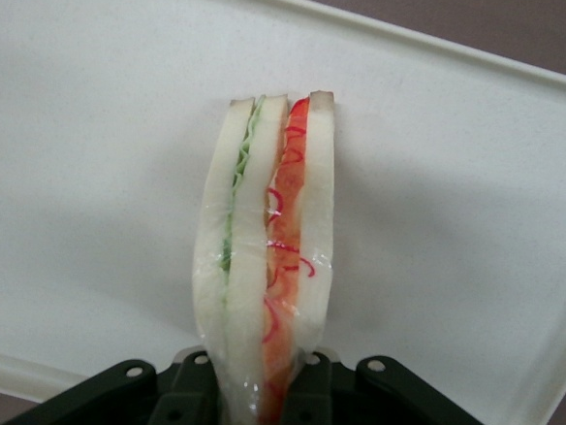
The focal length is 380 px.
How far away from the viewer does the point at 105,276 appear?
0.226 metres

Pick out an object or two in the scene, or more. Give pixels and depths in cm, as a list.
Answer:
- sandwich [266,253]: 12.9 cm
- tray floor [93,185]: 21.0 cm

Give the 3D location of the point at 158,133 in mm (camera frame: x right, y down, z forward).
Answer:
(-66, -42, 199)

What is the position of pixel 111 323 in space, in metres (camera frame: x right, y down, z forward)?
(-0.106, 0.069, 0.235)

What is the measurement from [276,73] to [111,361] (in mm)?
205

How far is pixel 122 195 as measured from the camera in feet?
0.690

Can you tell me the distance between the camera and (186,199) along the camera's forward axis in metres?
0.208

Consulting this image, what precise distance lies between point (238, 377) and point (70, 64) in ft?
0.579

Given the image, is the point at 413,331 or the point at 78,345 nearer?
the point at 413,331

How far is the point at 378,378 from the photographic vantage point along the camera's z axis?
0.105 meters

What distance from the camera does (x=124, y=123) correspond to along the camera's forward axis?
19.9 centimetres

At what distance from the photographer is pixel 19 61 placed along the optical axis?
194mm

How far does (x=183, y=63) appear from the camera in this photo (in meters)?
0.188

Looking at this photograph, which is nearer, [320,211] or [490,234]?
[320,211]

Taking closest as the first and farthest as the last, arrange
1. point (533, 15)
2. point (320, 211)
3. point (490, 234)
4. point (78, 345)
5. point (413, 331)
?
point (320, 211), point (533, 15), point (490, 234), point (413, 331), point (78, 345)

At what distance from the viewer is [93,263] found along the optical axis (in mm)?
224

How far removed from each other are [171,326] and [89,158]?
0.109 m

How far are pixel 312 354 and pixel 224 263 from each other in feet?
0.135
